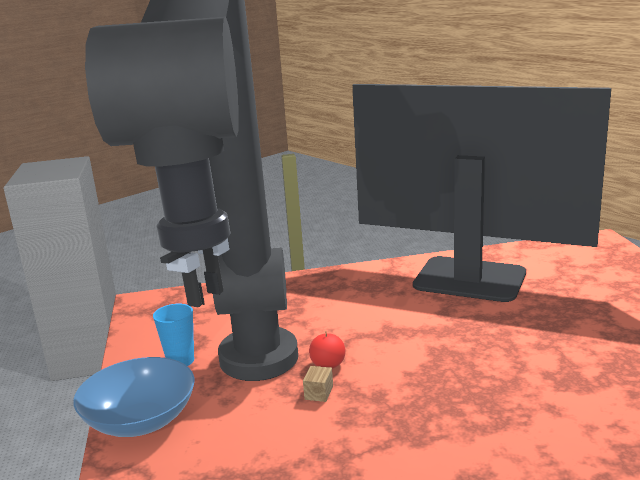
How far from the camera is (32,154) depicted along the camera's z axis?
4.45 m

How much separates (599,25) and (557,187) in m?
2.50

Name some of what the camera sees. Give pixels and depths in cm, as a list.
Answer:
- bowl (134, 396): 122.2 cm
- block (318, 383): 117.6 cm

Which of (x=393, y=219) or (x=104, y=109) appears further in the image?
(x=393, y=219)

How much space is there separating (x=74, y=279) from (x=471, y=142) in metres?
1.78

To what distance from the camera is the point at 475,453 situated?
3.431 ft

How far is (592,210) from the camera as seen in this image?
4.595ft

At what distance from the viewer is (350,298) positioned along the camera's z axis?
59.99 inches

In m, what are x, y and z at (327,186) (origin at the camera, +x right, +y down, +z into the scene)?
(0.051, -0.361, 4.864)

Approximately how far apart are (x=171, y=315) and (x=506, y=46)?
317.7 cm

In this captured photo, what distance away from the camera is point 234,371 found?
125.7 centimetres

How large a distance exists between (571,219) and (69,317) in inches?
78.34

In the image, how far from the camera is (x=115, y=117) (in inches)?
24.93

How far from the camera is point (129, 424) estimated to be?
1069mm

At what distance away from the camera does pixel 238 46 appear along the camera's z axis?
3.415ft

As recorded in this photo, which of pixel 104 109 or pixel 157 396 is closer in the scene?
pixel 104 109

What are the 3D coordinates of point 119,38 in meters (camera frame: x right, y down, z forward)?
(-0.175, -0.175, 0.628)

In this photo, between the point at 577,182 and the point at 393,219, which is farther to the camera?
the point at 393,219
